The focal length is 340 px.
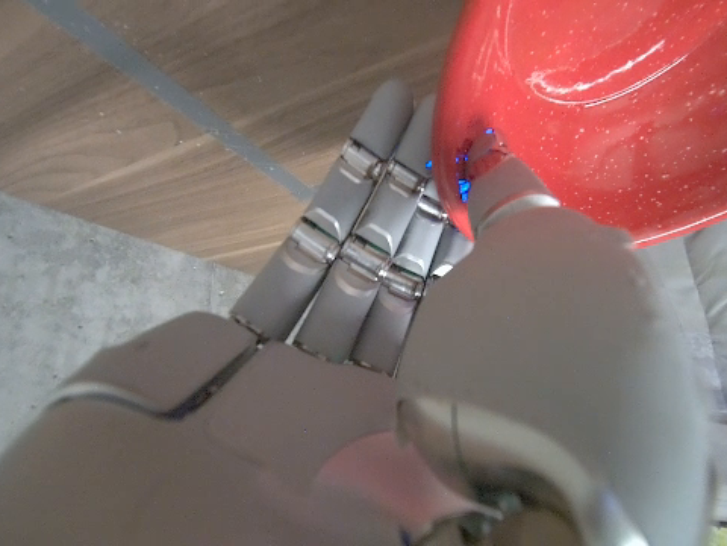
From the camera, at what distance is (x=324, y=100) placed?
0.204 meters

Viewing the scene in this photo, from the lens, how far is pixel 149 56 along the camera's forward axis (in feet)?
0.587

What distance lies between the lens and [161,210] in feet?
1.084

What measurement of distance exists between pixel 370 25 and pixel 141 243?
1.150 ft

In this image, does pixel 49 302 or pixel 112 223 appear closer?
pixel 49 302

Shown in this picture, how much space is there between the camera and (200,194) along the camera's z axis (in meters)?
0.304

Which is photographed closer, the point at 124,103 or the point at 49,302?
the point at 124,103

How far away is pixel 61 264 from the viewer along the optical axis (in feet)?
1.077

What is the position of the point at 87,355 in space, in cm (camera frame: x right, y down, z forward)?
(-25.9, 7.3, 33.5)

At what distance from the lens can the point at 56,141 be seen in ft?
0.786

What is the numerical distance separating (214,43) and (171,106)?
0.189ft

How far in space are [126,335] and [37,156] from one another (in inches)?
6.98

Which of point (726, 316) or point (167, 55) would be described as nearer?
point (167, 55)

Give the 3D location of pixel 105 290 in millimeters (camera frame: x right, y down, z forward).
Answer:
(-257, 17, 357)

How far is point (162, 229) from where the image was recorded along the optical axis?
37.3 cm

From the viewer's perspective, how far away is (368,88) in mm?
195

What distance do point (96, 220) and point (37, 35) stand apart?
0.717 ft
